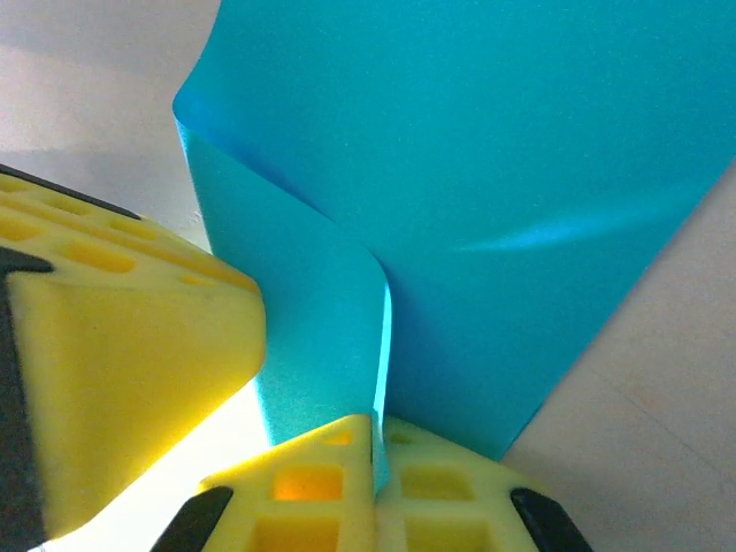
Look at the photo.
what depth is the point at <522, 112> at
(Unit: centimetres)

6.8

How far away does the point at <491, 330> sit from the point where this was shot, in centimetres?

7.7

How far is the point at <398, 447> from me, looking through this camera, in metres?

0.076

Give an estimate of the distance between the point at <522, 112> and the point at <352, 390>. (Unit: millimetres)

61

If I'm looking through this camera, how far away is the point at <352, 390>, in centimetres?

9.3

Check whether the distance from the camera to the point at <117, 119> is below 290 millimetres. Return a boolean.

True

